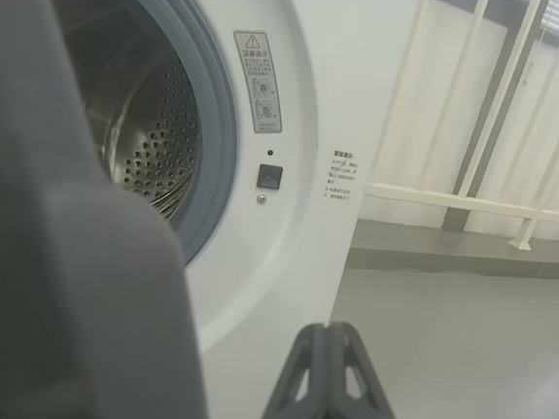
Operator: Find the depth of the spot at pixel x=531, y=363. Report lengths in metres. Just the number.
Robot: 1.035
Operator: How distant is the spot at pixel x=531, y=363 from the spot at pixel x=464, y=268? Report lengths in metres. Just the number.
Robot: 0.445
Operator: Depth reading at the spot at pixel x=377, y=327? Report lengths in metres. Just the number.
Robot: 1.073
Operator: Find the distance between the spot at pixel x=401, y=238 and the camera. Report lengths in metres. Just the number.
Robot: 1.438
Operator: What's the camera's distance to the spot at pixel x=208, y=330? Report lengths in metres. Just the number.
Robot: 0.468
